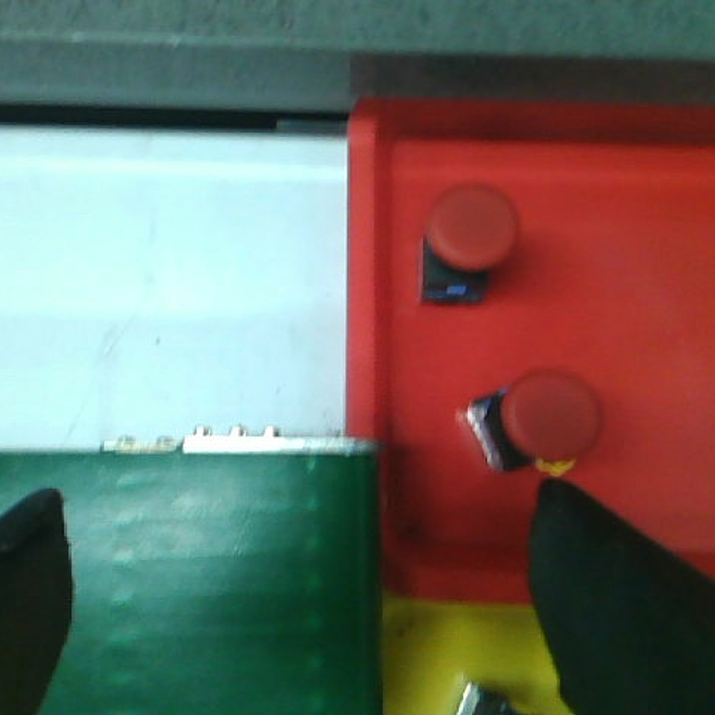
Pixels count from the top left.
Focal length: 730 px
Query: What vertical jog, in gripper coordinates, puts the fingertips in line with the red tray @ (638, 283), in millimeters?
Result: down: 32
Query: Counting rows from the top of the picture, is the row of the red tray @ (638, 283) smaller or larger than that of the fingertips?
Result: Smaller.
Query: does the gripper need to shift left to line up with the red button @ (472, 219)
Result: No.
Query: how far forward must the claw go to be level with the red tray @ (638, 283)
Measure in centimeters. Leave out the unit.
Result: 25.9
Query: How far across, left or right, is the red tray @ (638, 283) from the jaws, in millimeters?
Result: right: 165
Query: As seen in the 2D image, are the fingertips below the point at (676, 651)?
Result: No.
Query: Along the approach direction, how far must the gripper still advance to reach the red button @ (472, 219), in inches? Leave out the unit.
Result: 7.9
